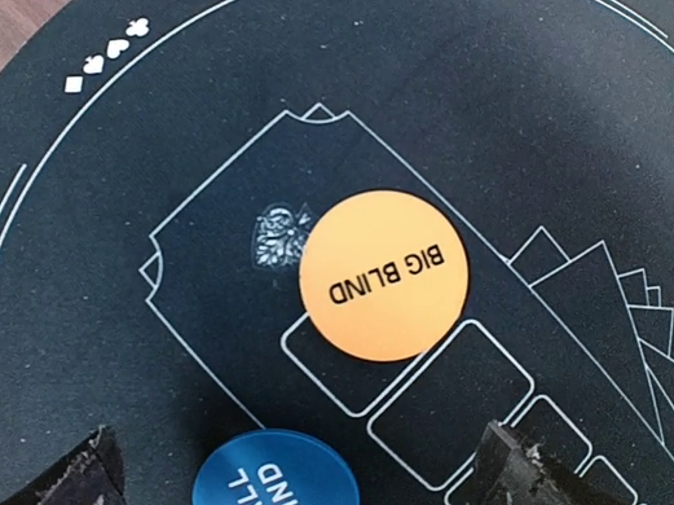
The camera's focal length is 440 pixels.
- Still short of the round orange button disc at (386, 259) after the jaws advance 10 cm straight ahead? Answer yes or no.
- No.
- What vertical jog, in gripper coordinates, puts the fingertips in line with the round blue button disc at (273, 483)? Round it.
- Down: 1 in.
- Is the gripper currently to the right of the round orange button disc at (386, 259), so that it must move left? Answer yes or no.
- No.
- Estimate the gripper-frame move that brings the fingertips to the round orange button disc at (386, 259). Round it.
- Right: 1 in, up: 1 in, forward: 2 in.
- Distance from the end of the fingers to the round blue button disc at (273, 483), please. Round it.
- 1 in.
